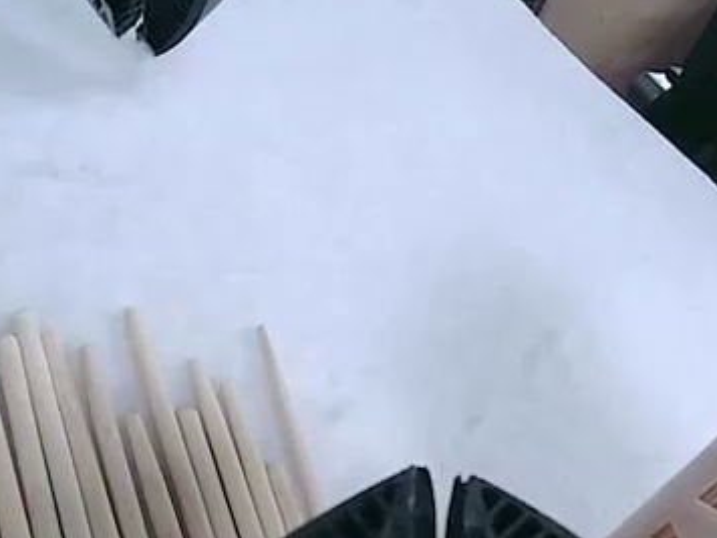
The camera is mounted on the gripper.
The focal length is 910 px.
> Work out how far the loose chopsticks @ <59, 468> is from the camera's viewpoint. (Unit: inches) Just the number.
8.6
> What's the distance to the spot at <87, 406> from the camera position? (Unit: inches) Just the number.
9.3
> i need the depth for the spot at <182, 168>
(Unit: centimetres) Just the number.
29.9
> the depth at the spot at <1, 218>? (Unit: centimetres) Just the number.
25.9
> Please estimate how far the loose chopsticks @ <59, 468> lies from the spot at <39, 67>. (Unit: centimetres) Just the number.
13.9
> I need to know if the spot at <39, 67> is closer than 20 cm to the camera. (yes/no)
No.
